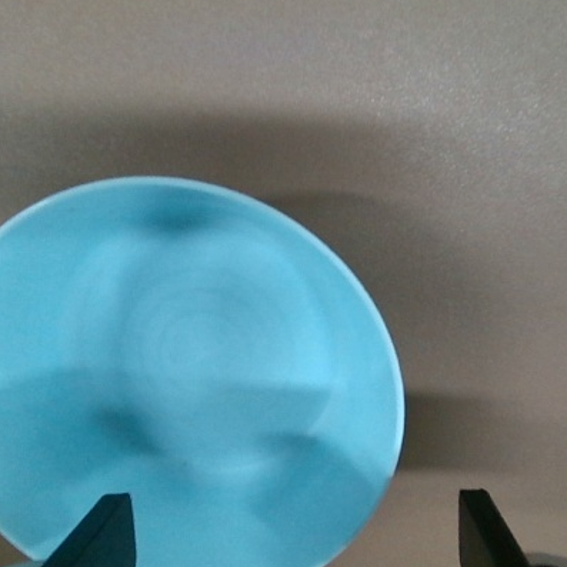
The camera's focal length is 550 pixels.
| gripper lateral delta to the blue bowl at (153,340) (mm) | 47 left |
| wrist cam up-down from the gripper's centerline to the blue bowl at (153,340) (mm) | 45 up |
